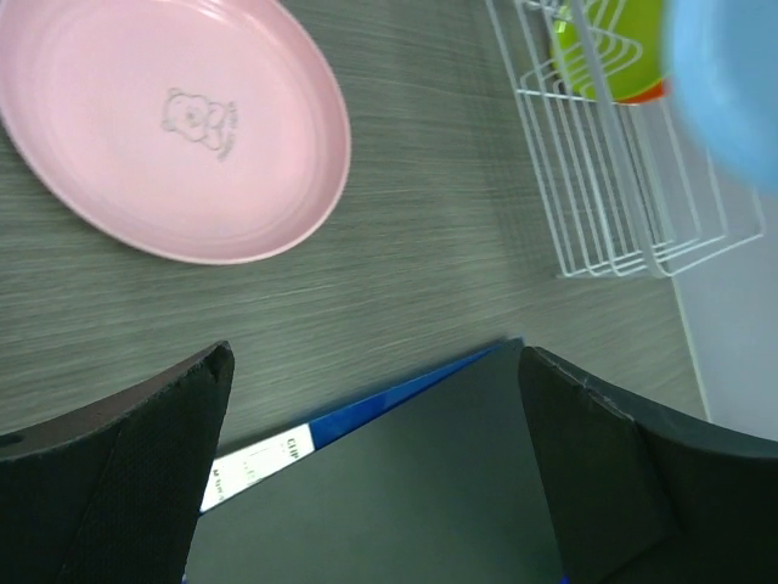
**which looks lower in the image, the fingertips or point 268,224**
the fingertips

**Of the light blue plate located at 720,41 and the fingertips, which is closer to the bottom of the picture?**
the fingertips

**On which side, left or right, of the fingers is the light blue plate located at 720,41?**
right

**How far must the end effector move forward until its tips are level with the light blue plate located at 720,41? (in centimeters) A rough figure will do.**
17 centimeters

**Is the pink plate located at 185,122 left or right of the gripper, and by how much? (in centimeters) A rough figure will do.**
left: 12 centimeters

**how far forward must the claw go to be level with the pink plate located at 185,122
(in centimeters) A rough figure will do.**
19 centimeters

